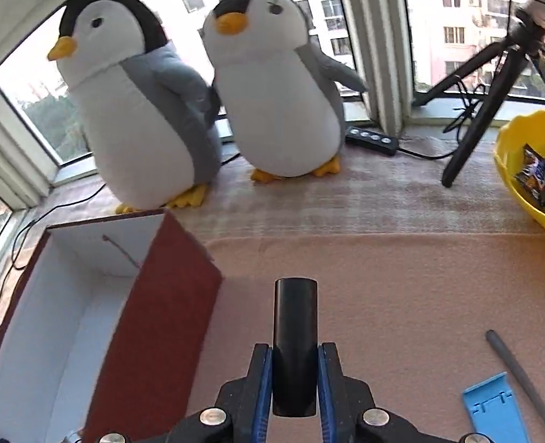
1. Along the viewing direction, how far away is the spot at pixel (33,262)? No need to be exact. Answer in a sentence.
The distance between the lens and the spot at pixel (33,262) is 0.29m.
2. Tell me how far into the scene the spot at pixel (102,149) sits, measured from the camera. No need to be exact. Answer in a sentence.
Along the camera's viewing axis, the spot at pixel (102,149) is 0.37m out.
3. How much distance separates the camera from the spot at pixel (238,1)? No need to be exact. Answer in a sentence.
From the lens, the spot at pixel (238,1) is about 0.25m away.
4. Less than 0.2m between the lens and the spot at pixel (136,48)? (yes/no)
No
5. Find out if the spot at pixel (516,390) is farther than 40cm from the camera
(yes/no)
No
